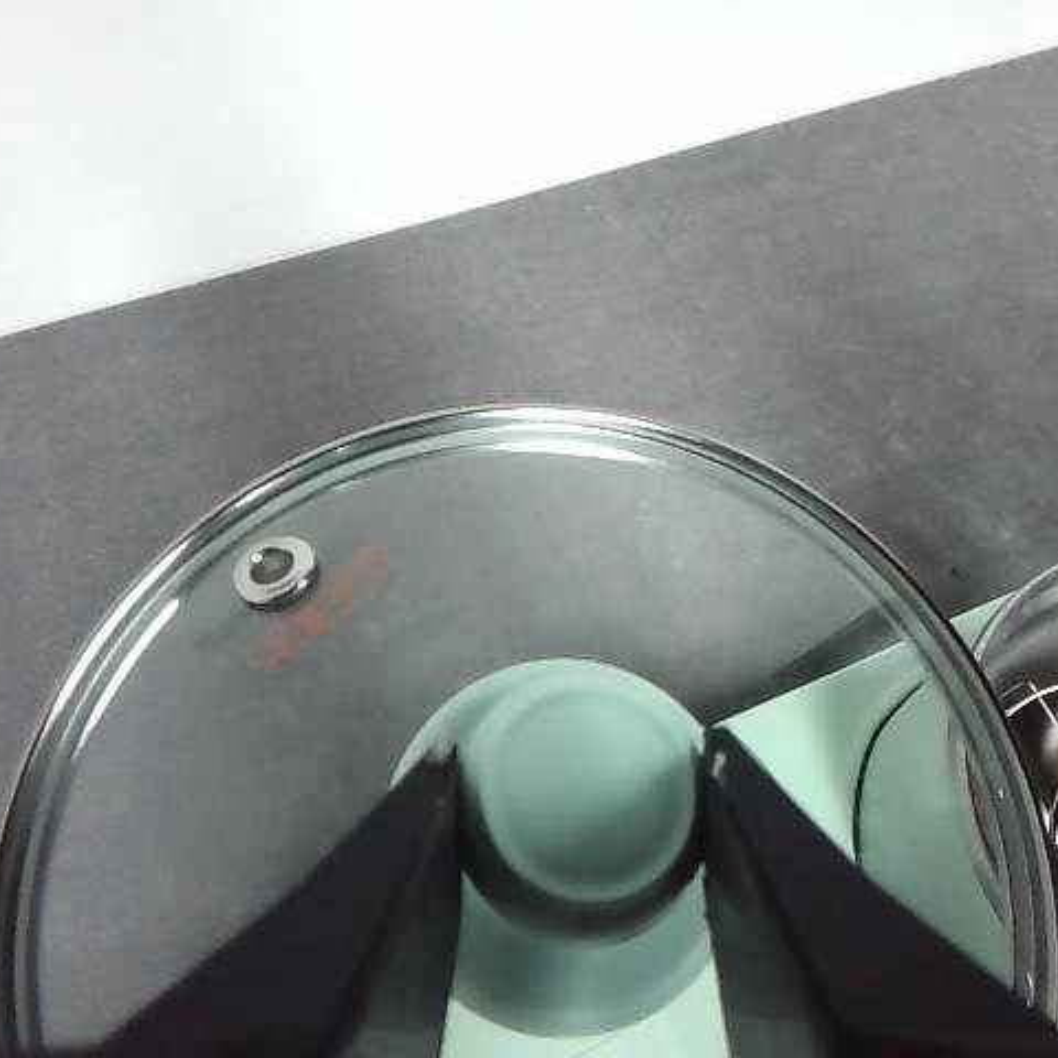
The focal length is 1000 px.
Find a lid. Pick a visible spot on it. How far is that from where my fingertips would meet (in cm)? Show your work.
Where the fingertips would meet: pixel (588, 770), depth: about 12.3 cm
Lid: pixel (547, 611), depth: about 18.1 cm
Forward = object depth - fingertip depth = 18.1 - 12.3 = 5.8 cm
Right of the fingertips: about -0.7 cm
Down from the fingertips: about -1.5 cm
Distance = sqrt(forward^2 + right^2 + down^2) = sqrt(5.8^2 + (-0.7)^2 + (-1.5)^2) = 6.0 cm
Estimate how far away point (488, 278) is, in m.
0.513
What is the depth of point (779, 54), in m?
0.544
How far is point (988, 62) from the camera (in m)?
0.626
